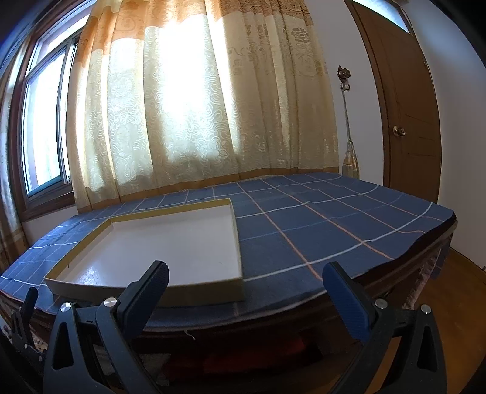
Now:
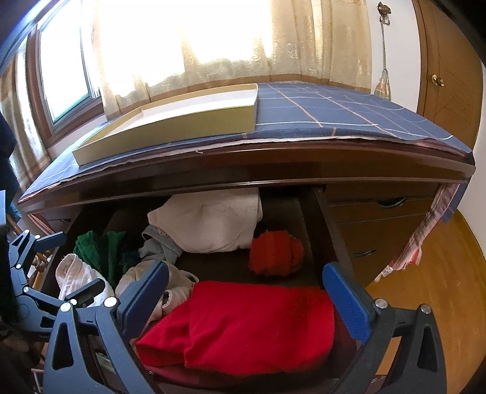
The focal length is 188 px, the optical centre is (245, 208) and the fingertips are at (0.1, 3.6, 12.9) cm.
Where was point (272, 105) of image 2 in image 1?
[252, 234]
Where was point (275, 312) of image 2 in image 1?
out of view
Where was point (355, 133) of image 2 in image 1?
[350, 274]
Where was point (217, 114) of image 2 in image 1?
[204, 286]
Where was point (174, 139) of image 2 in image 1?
[156, 307]
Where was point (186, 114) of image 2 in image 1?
[170, 285]
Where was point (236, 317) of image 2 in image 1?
out of view
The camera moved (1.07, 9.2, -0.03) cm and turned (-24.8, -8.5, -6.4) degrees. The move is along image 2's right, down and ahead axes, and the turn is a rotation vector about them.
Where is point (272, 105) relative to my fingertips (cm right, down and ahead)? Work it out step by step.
Match in image 1: (252, 234)
Lens distortion: too large to triangulate
Estimated depth ≈ 28.0 cm
Right of the camera ≈ 4.4 cm
Down from the camera ≈ -17.3 cm
Offset = (right, down, depth) - fingertips = (4.4, -17.3, 28.0) - (0.1, 3.6, 12.9) = (4.3, -20.9, 15.1) cm
Between the fingers? no
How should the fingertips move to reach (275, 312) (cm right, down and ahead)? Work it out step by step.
Match in image 1: out of view, so can't triangulate
Estimated depth ≈ 14.5 cm
Right of the camera ≈ 2.6 cm
Down from the camera ≈ 9.2 cm
Offset = (right, down, depth) - fingertips = (2.6, 9.2, 14.5) - (0.1, 3.6, 12.9) = (2.5, 5.6, 1.6) cm
Between the fingers? no
